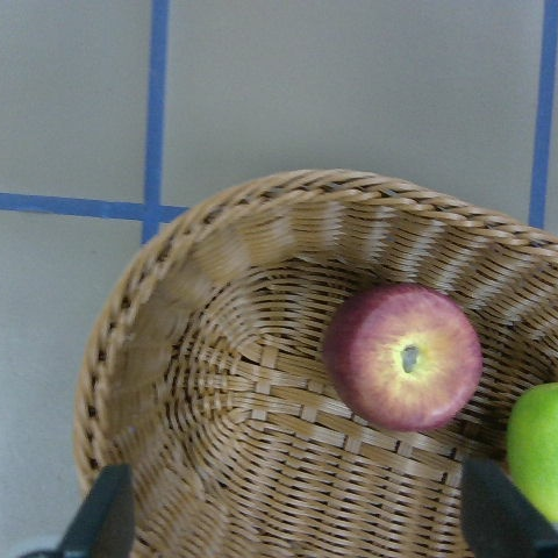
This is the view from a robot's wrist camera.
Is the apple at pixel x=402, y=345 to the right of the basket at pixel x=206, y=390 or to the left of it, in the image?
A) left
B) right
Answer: B
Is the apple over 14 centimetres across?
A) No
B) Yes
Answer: A
